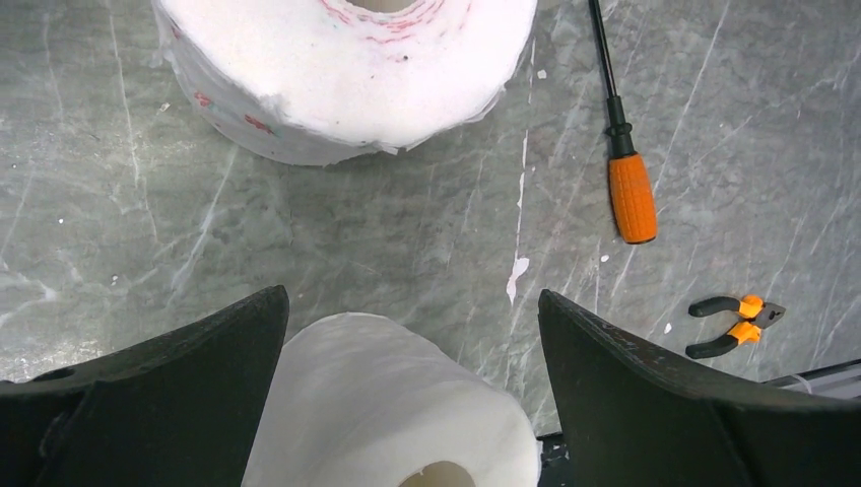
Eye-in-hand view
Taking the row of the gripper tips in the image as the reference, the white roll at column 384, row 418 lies below it.
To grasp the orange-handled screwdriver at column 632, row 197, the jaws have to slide right.
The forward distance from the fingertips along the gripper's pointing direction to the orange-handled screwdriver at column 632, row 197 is 14.2 cm.
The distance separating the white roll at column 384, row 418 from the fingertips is 4.2 cm.
